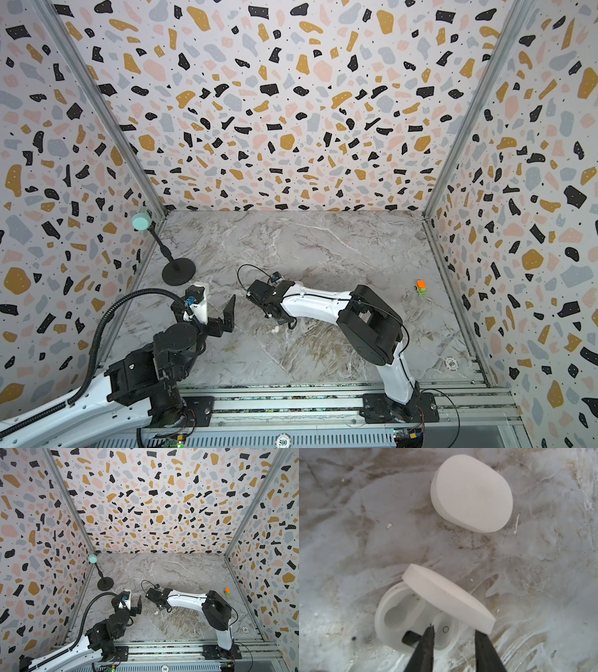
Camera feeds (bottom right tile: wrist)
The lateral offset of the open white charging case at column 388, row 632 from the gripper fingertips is 4 cm left.
